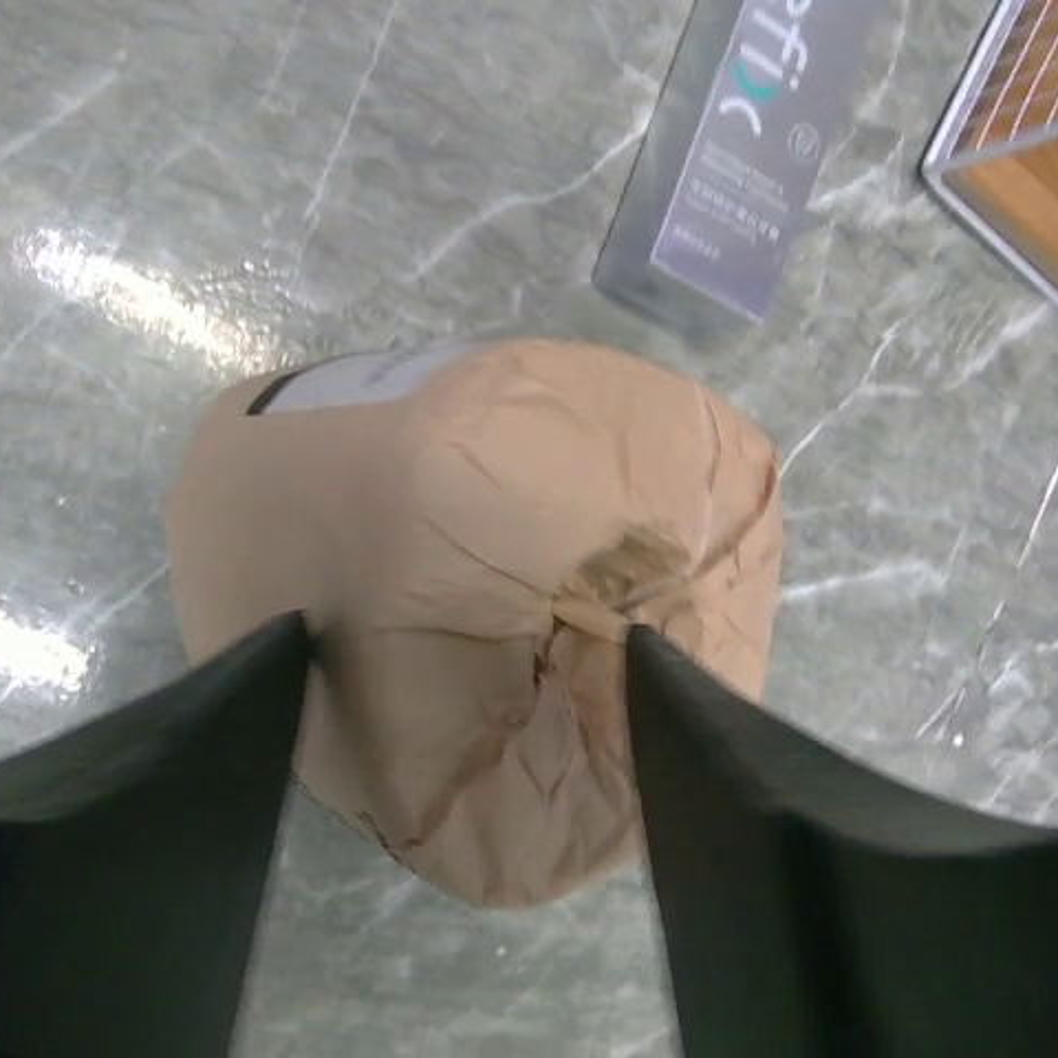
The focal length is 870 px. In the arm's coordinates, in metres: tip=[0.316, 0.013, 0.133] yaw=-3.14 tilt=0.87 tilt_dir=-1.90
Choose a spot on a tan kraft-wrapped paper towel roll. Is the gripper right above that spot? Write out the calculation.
Tan kraft-wrapped paper towel roll: pixel (472, 516)
Spot straight below the gripper: (463, 637)
Error right in the image ≈ -0.004 m
Error up in the image ≈ 0.022 m
Image right, in the arm's axes = (cos(yaw), sin(yaw)) = (cos(-3.14), sin(-3.14)) = (-1.000, -0.002)
Image up, in the arm's axes = (-sin(yaw), cos(yaw)) = (0.002, -1.000)
Move = error right × image right + error up × image up = -0.004 × (-1.000, -0.002) + 0.022 × (0.002, -1.000) = (0.004, -0.022) m
Target = tip + move = (0.316, 0.013) + (0.004, -0.022) = (0.320, -0.009) m
Length of the move = √(0.004² + (-0.022)²) = 0.022 m
Lined up (within 0.02 m)? 0.022 ≥ 0.02, so no
